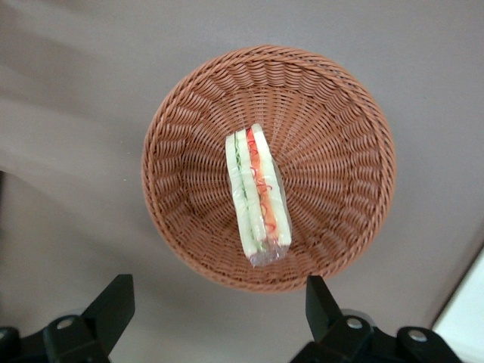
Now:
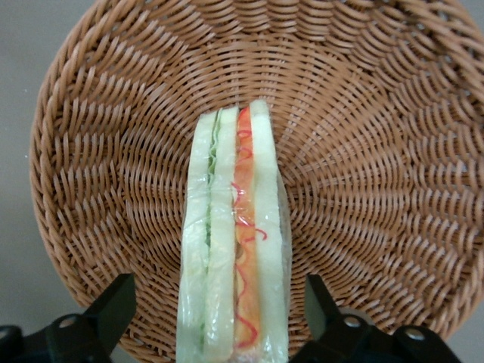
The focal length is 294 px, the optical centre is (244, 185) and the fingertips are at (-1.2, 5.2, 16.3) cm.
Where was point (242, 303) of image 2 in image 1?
[266, 217]
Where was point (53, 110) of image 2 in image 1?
[153, 149]
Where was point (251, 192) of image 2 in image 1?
[261, 169]
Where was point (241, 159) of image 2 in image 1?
[252, 155]
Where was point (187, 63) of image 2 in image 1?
[212, 110]
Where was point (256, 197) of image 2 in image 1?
[264, 171]
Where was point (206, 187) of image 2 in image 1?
[238, 172]
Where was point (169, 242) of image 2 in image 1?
[218, 212]
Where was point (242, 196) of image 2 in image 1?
[257, 172]
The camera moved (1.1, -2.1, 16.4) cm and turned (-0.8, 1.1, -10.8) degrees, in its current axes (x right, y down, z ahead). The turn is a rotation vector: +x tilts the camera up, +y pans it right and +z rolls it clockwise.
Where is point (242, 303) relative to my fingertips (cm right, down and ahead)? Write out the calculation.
Match in image 1: (266, 217)
Lens distortion: small
With the camera's turn undone = (266, 217) rotated by (0.8, -1.1, 10.8) degrees = (254, 216)
Shift in y = 216 - 303 = -87 px
Pixels from centre = 216 - 185 = 31 px
Depth = (focal length * move down - pixels from centre * move ahead) / shift = (294 * (-2.1) - 31 * 16.4) / (-87) = (-617.4 - 508.4) / (-87) = -1125.8 / (-87) = 12.9 cm
Right of the camera = (x - centre x) * depth / focal length = (242 - 244) * 12.9 / 294 = -0.1 cm
Down from the camera = (y - centre y) * depth / focal length = (303 - 185) * 12.9 / 294 = 5.2 cm
From the fingertips = (right, down, depth) - fingertips = (-0.1, 5.2, 12.9) - (-1.2, 5.2, 16.3) = (1.1, 0.0, -3.4) cm
Would the fingertips close on that exact spot? maybe
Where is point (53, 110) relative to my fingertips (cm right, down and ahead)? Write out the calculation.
Match in image 1: (153, 149)
Lens distortion: small
With the camera's turn undone = (153, 149) rotated by (0.8, -1.1, 10.8) degrees = (155, 128)
Shift in x = 155 - 53 = 102 px
Pixels from centre = 155 - 244 = -89 px
Depth = (focal length * move right - pixels from centre * move ahead) / shift = (294 * 1.1 - (-89) * 16.4) / 102 = (323.4 - (-1459.6)) / 102 = 1783 / 102 = 17.5 cm
Right of the camera = (x - centre x) * depth / focal length = (53 - 244) * 17.5 / 294 = -11.4 cm
Down from the camera = (y - centre y) * depth / focal length = (110 - 185) * 17.5 / 294 = -4.5 cm
From the fingertips = (right, down, depth) - fingertips = (-11.4, -4.5, 17.5) - (-1.2, 5.2, 16.3) = (-10.2, -9.7, 1.2) cm
Would the fingertips close on that exact spot? no
